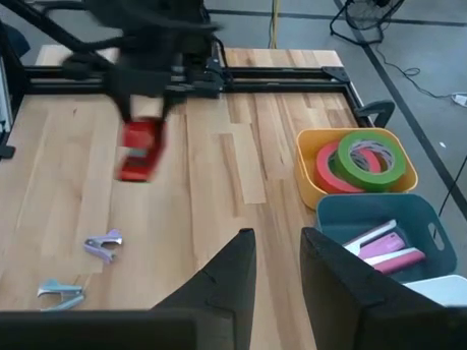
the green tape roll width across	0.12 m
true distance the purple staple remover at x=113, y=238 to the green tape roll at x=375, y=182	0.43 m
